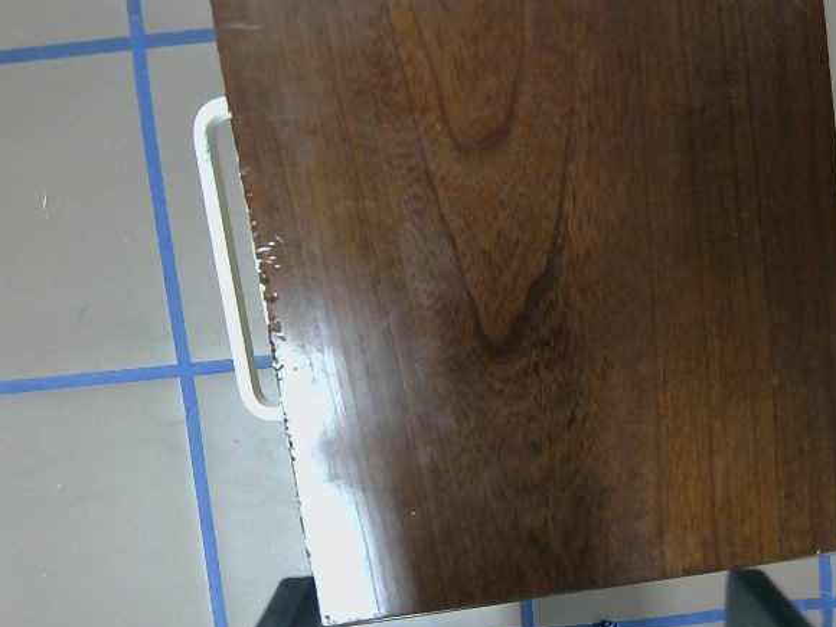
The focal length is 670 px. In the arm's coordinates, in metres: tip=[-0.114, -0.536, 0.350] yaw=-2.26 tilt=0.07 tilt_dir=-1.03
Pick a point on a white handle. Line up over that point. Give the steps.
White handle: pixel (232, 260)
Where the gripper would land: (487, 459)
Gap right in the picture ≈ -0.131 m
Gap up in the picture ≈ 0.099 m
Picture right, in the arm's axes = (cos(yaw), sin(yaw)) = (cos(-2.26), sin(-2.26)) = (-0.636, -0.772)
Picture up, in the arm's axes = (-sin(yaw), cos(yaw)) = (0.772, -0.636)
Move = gap right · picture right + gap up · picture up = -0.131 · (-0.636, -0.772) + 0.099 · (0.772, -0.636) = (0.160, 0.038) m
Target = tip + move = (-0.114, -0.536) + (0.160, 0.038) = (0.046, -0.498) m
Distance to move = √(0.160² + 0.038²) = 0.164 m
Lined up already (within 0.02 m)? 0.164 ≥ 0.02, so no
